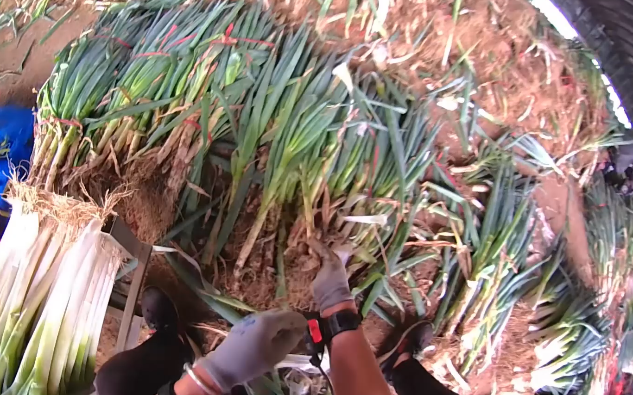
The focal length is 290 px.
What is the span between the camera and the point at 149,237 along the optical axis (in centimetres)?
61.9

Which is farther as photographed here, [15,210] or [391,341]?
[391,341]

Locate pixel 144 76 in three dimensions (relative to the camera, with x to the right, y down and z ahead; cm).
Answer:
(-50.3, -38.2, 69.4)

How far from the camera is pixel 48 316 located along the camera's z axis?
0.252 meters

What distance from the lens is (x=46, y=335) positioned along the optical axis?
0.231m

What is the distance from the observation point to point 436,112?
3.800 feet

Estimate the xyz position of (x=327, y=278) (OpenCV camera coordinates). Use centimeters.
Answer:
(2.0, 13.3, 45.6)

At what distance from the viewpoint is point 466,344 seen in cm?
76.8

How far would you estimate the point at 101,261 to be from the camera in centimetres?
37.8

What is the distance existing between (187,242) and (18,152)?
0.651 m

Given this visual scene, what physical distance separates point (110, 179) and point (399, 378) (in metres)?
0.906

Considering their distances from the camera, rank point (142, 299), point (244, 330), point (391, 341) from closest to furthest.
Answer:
1. point (244, 330)
2. point (142, 299)
3. point (391, 341)

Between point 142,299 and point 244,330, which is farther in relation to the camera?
point 142,299

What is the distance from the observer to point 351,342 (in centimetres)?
38.6

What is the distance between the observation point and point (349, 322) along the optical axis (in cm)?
40.1

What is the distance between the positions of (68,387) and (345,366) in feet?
1.528

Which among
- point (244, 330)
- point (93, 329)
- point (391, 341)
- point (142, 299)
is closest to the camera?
point (244, 330)

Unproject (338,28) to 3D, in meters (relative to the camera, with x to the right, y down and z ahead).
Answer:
(0.139, -0.808, 1.195)

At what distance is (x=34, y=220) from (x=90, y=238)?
0.164 m

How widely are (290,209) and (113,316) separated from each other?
581 mm

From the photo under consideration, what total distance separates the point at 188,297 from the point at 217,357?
1.499ft

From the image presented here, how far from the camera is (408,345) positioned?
2.261 ft

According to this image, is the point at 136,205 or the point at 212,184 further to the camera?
the point at 212,184
